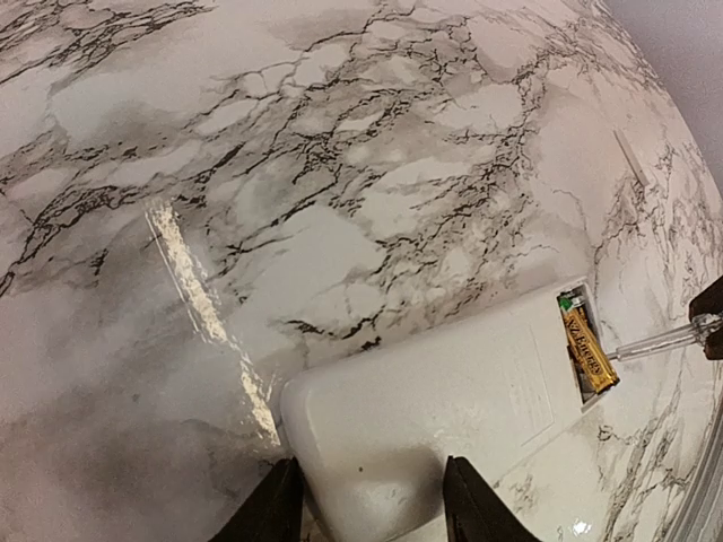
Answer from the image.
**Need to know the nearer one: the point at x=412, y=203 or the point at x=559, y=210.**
point at x=412, y=203

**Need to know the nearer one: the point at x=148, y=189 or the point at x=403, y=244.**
point at x=148, y=189

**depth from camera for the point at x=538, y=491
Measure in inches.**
5.0

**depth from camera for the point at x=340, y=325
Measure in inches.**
4.5

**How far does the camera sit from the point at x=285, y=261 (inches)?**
4.4

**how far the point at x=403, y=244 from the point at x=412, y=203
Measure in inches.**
0.7

